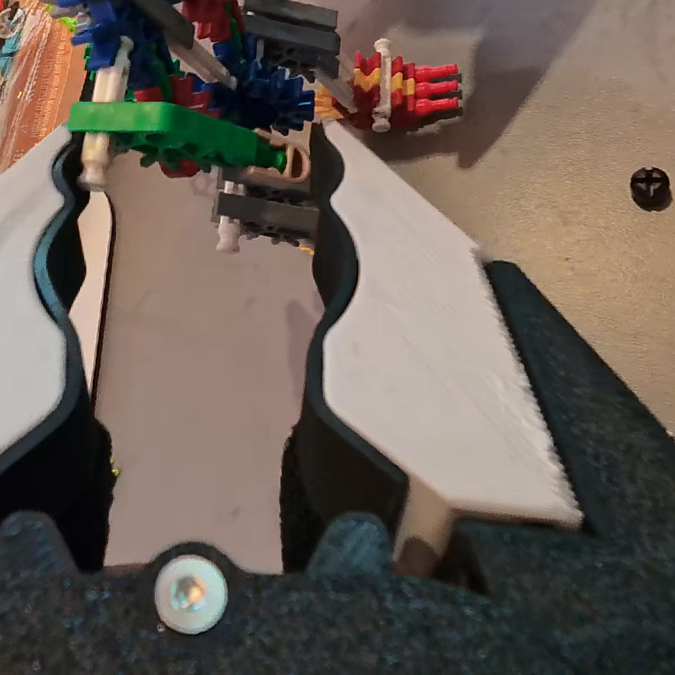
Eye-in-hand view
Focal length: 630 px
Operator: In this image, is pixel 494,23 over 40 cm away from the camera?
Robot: No.
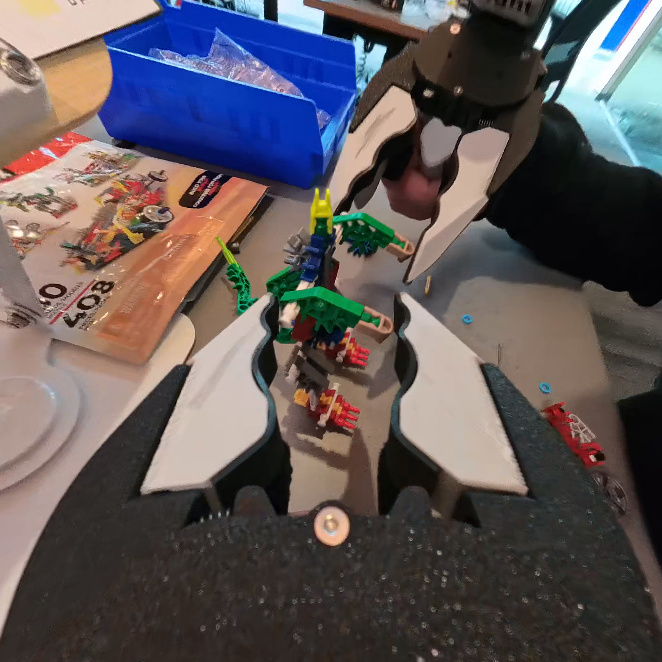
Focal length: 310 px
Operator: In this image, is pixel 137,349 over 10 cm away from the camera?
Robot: Yes.
